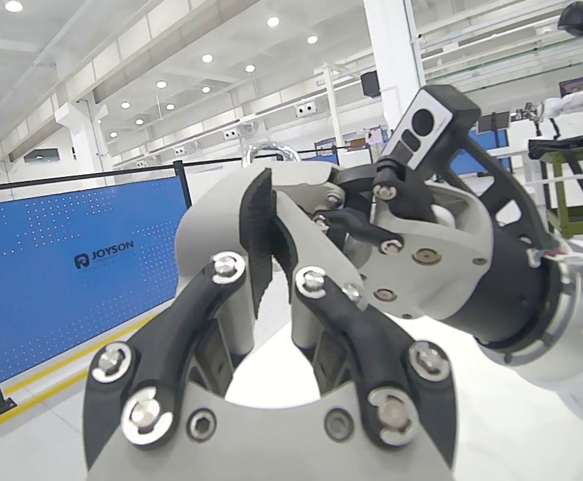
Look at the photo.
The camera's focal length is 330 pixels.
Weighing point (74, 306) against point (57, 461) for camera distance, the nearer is point (57, 461).
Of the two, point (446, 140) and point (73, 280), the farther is point (73, 280).
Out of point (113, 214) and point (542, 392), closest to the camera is point (542, 392).
